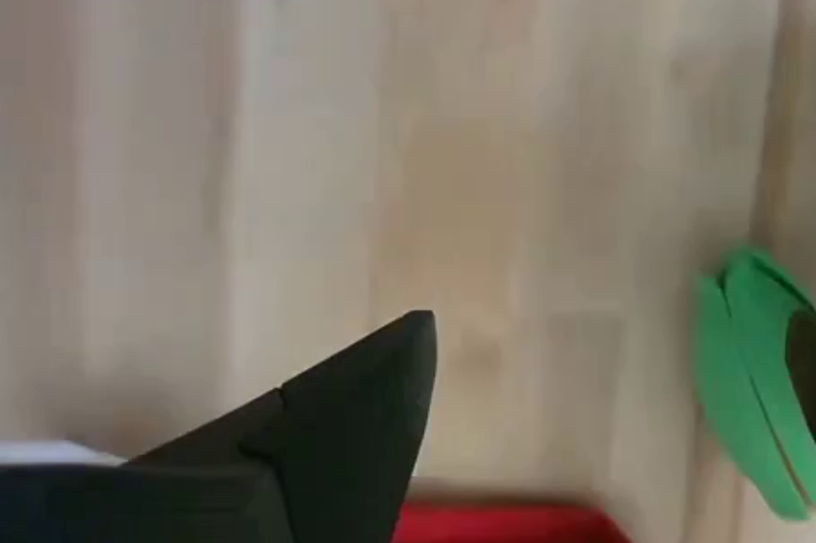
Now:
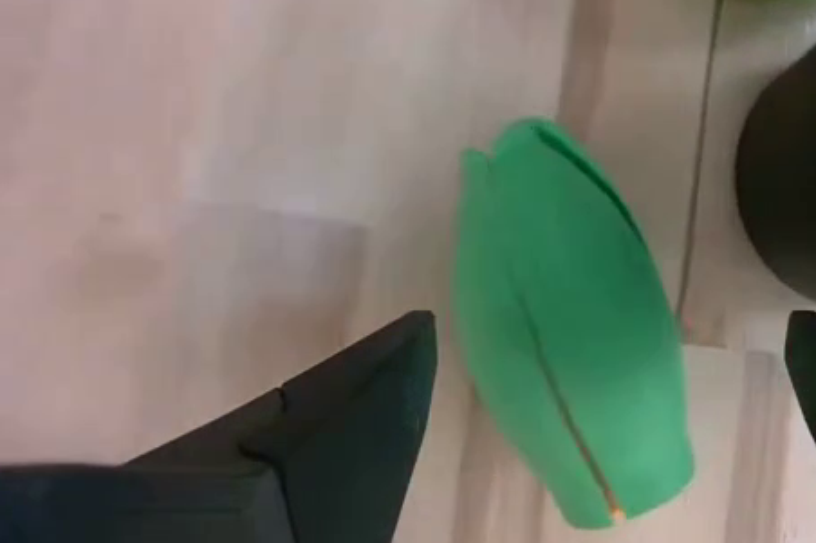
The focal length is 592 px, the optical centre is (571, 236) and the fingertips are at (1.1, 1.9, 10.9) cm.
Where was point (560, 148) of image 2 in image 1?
[771, 273]
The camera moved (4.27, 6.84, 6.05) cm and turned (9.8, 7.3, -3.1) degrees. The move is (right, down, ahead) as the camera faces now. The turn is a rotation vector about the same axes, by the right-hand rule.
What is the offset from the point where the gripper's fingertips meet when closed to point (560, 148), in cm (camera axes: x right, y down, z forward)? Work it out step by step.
In image 1: (771, 273)
Lens distortion: small
Corrected for the turn = (771, 273) rotated by (-9.8, -7.3, 3.1) degrees = (689, 383)
Disparity in y = 383 - 148 = 235 px
Pixels from centre = 383 - 236 = 147 px
Depth = (focal length × move down - pixels from centre × move ahead) / disparity = (592 × 6.84 - 147 × 6.05) / 235 = (4049.28 - 889.35) / 235 = 3159.93 / 235 = 13.4 cm
Right of the camera = (x - centre x) × depth / focal length = (560 - 571) × 13.4 / 592 = -0.2 cm
Down from the camera = (y - centre y) × depth / focal length = (148 - 236) × 13.4 / 592 = -2.0 cm
From the fingertips = (right, down, depth) - fingertips = (-0.2, -2.0, 13.4) - (1.1, 1.9, 10.9) = (-1.3, -3.9, 2.5) cm
Between the fingers? no
